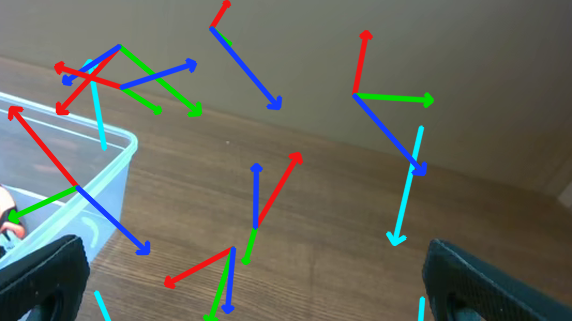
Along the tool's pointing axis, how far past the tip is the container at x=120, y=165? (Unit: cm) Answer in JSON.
{"value_cm": 15.8}

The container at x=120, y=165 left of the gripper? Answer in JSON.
{"value": true}

